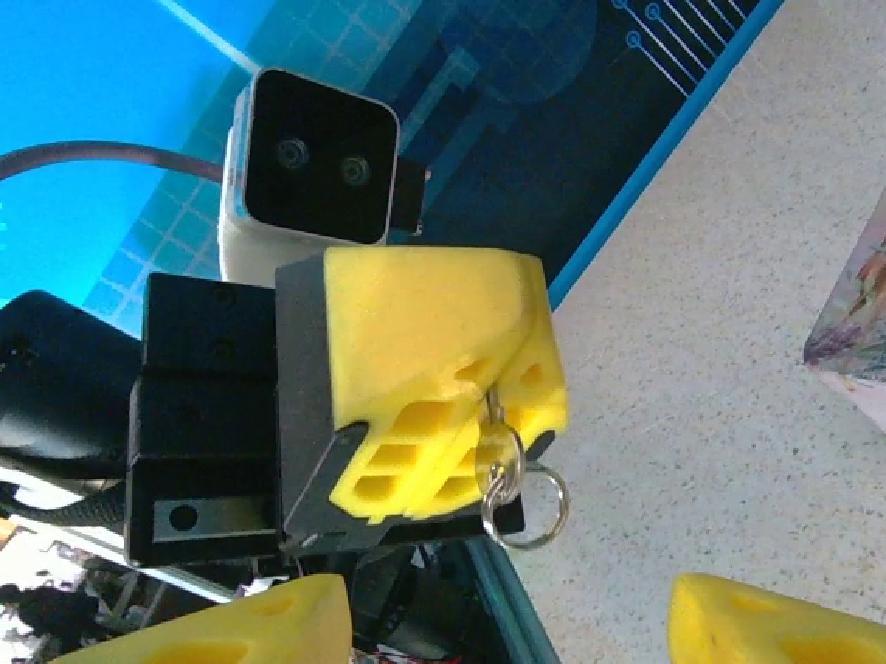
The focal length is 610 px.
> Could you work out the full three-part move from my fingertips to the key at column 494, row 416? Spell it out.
zero centimetres left / two centimetres up / three centimetres forward
